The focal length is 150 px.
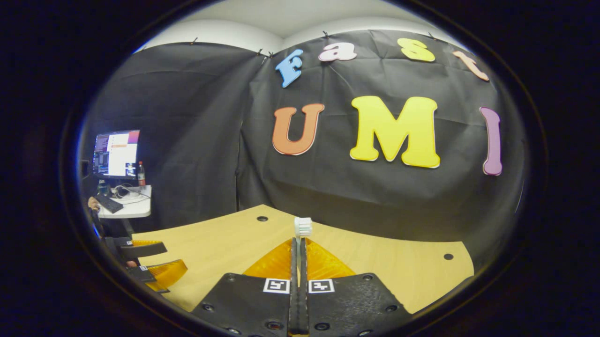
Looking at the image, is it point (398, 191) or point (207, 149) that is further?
point (207, 149)

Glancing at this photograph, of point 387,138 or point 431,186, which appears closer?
point 431,186

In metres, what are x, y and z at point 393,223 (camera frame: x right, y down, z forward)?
(0.350, 0.221, 0.470)

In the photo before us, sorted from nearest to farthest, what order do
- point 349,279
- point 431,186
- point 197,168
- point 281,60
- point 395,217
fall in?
point 349,279
point 431,186
point 395,217
point 197,168
point 281,60

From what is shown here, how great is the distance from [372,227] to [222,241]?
58.1 cm

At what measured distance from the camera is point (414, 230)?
0.418 meters

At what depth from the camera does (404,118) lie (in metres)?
0.451

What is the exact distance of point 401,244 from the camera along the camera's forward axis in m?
0.439

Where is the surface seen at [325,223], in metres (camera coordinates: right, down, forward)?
(0.107, 0.262, 0.643)

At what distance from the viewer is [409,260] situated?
0.325 m

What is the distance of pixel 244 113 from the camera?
97.3 centimetres

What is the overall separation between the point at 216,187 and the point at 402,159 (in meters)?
1.031

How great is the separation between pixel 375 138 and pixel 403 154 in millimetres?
136

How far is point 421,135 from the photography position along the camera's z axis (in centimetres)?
40.8

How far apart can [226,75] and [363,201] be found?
1.391 metres

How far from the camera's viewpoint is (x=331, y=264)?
91mm

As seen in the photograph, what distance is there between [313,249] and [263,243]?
437mm

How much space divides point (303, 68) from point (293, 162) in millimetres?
785

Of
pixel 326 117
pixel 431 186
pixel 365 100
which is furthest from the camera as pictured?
pixel 326 117

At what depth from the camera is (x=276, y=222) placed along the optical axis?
65.5 centimetres

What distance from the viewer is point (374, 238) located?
510 mm

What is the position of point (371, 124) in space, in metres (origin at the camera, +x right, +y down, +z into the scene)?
(0.283, -0.223, 0.543)

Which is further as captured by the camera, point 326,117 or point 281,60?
point 281,60
